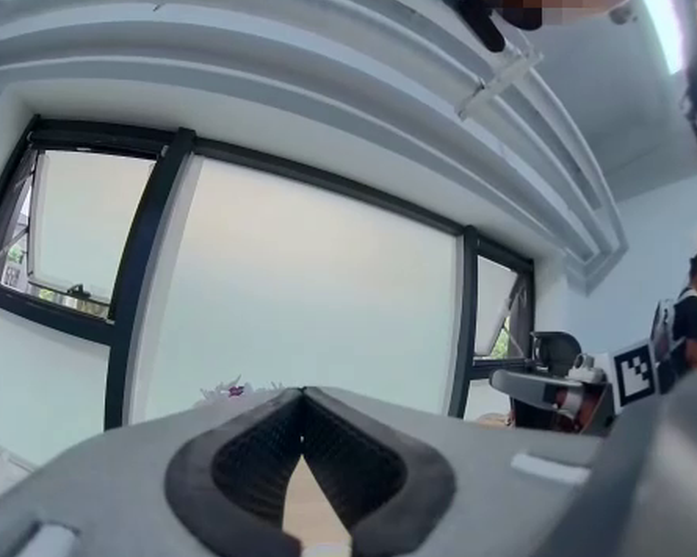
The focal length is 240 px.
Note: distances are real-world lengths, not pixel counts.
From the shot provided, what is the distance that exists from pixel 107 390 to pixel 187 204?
0.81 meters

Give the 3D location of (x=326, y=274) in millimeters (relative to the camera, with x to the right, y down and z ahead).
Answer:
(-99, -18, 1077)

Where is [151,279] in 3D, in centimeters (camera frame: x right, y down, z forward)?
(-74.6, 0.4, 71.3)

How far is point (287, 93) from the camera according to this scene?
0.74m

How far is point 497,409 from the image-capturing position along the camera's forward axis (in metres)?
1.61

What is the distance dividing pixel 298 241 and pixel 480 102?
0.98 metres

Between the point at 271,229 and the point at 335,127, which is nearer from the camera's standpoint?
the point at 335,127

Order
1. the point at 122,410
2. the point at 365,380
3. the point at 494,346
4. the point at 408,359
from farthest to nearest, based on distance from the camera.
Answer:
1. the point at 494,346
2. the point at 408,359
3. the point at 365,380
4. the point at 122,410

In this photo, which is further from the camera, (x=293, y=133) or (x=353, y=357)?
(x=353, y=357)

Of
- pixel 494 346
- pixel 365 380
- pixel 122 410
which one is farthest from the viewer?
pixel 494 346

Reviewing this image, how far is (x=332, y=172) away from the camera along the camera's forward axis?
1.10 m

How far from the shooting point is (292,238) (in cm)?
102.6

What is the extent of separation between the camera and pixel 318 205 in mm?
1106

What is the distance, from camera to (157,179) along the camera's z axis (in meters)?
0.70

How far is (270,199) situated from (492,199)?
1.17 m

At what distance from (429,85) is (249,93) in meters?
0.68

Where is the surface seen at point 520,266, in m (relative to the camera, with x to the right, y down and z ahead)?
(1.433, -0.094, 1.812)

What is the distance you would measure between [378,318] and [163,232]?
104.0 centimetres

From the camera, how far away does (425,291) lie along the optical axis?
4.370 feet

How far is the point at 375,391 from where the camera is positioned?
1121 millimetres

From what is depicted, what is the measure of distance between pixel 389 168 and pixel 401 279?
563 mm

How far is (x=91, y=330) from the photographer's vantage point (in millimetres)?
544

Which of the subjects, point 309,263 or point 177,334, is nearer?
point 177,334
